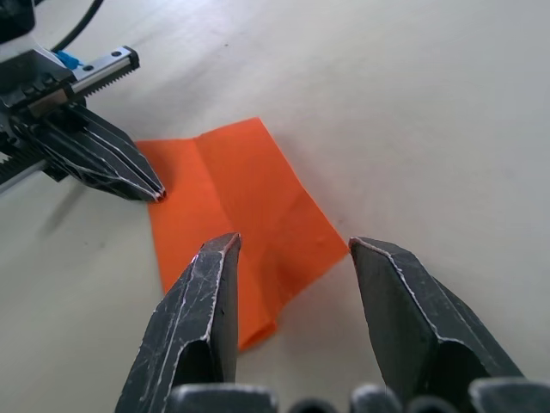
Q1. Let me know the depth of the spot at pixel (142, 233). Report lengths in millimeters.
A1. 164 mm.

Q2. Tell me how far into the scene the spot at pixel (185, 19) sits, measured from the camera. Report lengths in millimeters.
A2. 300 mm.

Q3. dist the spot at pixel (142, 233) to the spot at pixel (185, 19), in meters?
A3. 0.226 m.

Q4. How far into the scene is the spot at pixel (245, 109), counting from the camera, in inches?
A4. 7.6 in.

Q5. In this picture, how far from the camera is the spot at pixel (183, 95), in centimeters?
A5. 22.6 cm.

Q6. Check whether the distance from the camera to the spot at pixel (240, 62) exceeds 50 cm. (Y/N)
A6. N.

